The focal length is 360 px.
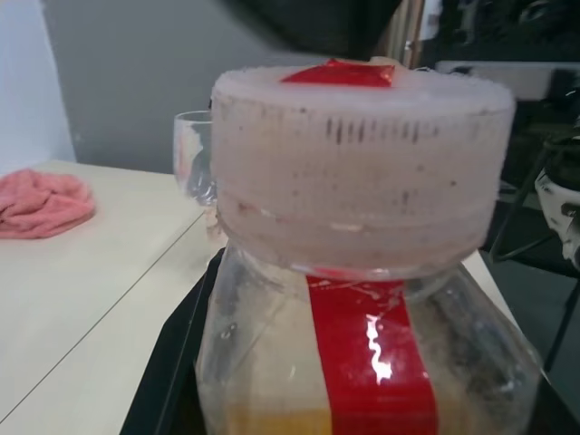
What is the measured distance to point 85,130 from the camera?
2.495ft

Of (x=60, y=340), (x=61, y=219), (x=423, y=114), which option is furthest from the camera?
(x=61, y=219)

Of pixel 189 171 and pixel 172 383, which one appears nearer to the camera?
pixel 172 383

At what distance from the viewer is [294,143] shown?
0.064 m

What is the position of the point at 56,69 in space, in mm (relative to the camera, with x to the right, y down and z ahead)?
(-471, -302, 707)

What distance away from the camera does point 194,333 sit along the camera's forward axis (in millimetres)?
66

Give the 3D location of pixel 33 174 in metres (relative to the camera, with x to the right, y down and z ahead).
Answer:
(-0.362, -0.064, 0.497)

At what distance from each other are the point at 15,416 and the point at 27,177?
354 millimetres

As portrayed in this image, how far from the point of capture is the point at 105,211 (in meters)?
0.537

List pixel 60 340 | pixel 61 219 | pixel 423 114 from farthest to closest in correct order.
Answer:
pixel 61 219
pixel 60 340
pixel 423 114

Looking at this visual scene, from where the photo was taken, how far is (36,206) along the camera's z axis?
1.549 ft

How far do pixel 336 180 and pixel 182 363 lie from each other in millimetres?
42

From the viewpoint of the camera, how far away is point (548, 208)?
25.6 cm

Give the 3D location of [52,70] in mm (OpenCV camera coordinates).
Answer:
(-477, -299, 703)

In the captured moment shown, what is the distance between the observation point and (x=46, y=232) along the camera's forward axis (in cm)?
46.3

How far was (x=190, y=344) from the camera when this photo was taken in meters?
0.065

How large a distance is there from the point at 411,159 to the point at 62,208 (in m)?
0.540

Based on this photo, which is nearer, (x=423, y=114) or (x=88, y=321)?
(x=423, y=114)

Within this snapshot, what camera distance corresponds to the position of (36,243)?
17.83 inches

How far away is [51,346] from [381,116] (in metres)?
0.354

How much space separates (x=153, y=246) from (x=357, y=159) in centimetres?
43.6

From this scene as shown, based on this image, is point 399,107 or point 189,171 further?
point 189,171

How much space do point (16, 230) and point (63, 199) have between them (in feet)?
0.221
